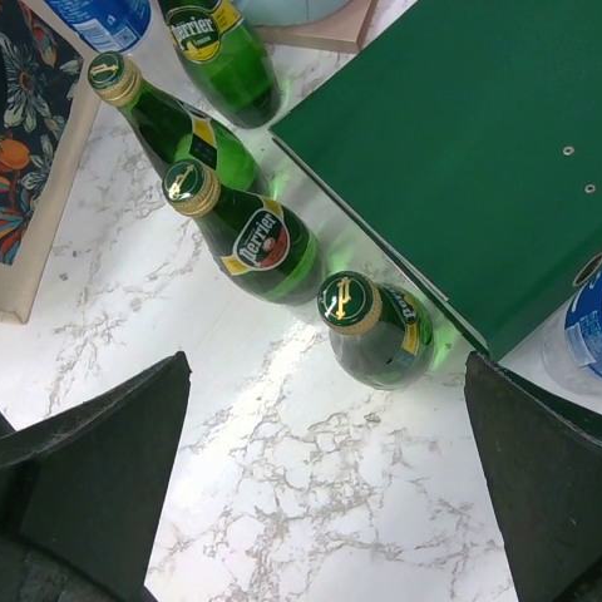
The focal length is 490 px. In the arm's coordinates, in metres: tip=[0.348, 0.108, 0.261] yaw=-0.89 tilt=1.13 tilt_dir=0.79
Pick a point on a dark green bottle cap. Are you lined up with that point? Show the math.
Dark green bottle cap: at (192, 188)
Spot straight below the gripper: (400, 406)
Error right in the picture ≈ -0.083 m
Error up in the picture ≈ 0.101 m
Picture right, in the arm's axes = (cos(yaw), sin(yaw)) = (cos(-0.89), sin(-0.89)) = (0.629, -0.777)
Picture up, in the arm's axes = (-sin(yaw), cos(yaw)) = (0.777, 0.629)
Move = error right × picture right + error up × picture up = -0.083 × (0.629, -0.777) + 0.101 × (0.777, 0.629) = (0.026, 0.128) m
Goal = tip + move = (0.348, 0.108) + (0.026, 0.128) = (0.374, 0.236) m
Length of the move = √(0.026² + 0.128²) = 0.131 m
Lined up (within 0.02 m)? 0.131 ≥ 0.02, so no
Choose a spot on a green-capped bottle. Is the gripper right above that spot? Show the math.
Green-capped bottle: at (173, 131)
Spot straight below the gripper: (400, 406)
Error right in the picture ≈ -0.129 m
Error up in the picture ≈ 0.176 m
Picture right, in the arm's axes = (cos(yaw), sin(yaw)) = (cos(-0.89), sin(-0.89)) = (0.629, -0.777)
Picture up, in the arm's axes = (-sin(yaw), cos(yaw)) = (0.777, 0.629)
Move = error right × picture right + error up × picture up = -0.129 × (0.629, -0.777) + 0.176 × (0.777, 0.629) = (0.056, 0.211) m
Goal = tip + move = (0.348, 0.108) + (0.056, 0.211) = (0.404, 0.319) m
Length of the move = √(0.056² + 0.211²) = 0.218 m
Lined up (within 0.02 m)? 0.218 ≥ 0.02, so no
